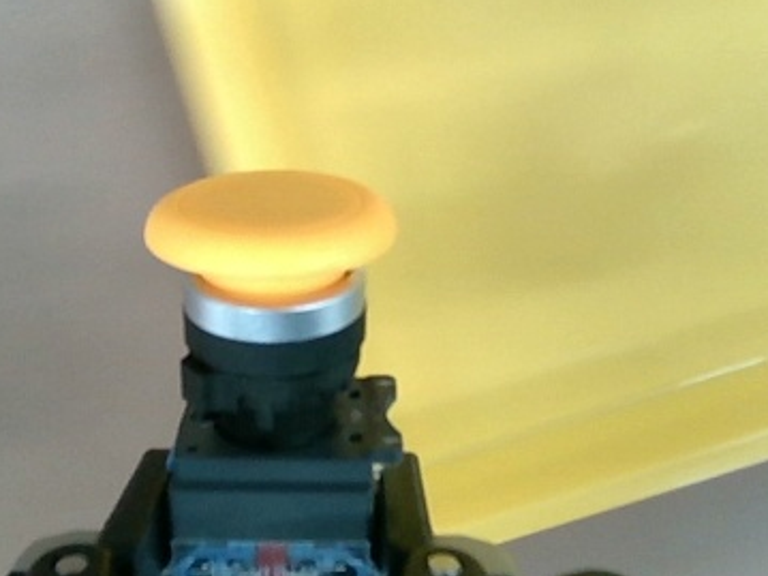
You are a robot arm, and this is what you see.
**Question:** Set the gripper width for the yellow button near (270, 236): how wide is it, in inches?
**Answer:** roughly 1.5 in

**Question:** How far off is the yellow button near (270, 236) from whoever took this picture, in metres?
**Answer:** roughly 0.127 m

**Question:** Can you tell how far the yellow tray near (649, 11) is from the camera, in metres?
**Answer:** roughly 0.297 m

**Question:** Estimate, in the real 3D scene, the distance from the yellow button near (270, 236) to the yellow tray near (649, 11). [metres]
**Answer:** roughly 0.222 m

